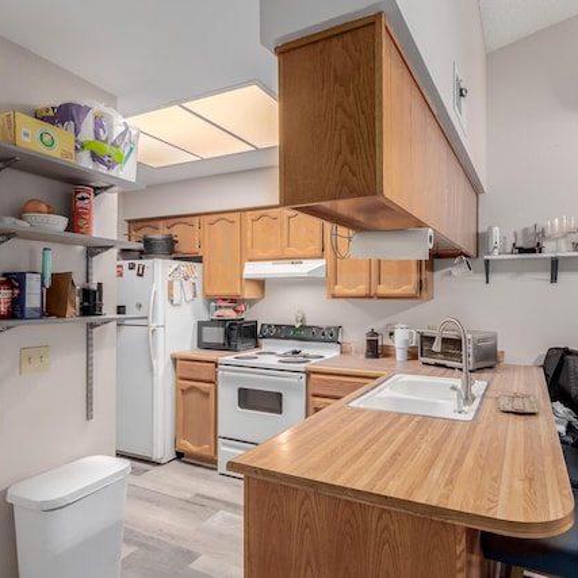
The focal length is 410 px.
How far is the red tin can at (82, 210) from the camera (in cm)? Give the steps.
Edge pixels: (83, 185), (81, 234)
True span ≈ 22.7 cm
Apparent span = √((83 − 81)² + (234 − 185)²) = 49 px
Depth = focal length × true span / apparent span = 410 × 22.7 / 49 = 189.9 cm
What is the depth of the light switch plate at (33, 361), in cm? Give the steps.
Edge pixels: (19, 360), (49, 360)
True span ≈ 13.5 cm
Apparent span = 49 − 19 = 30 px
Depth = focal length × true span / apparent span = 410 × 13.5 / 30 = 184.5 cm
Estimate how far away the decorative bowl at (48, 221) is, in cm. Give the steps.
Edge pixels: (22, 217), (67, 224)
True span ≈ 18.8 cm
Apparent span = √((67 − 22)² + (224 − 217)²) = 46 px
Depth = focal length × true span / apparent span = 410 × 18.8 / 46 = 167.6 cm
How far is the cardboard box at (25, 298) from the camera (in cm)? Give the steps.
Edge pixels: (22, 271), (22, 319)
True span ≈ 19.0 cm
Apparent span = 319 − 271 = 48 px
Depth = focal length × true span / apparent span = 410 × 19.0 / 48 = 162.3 cm
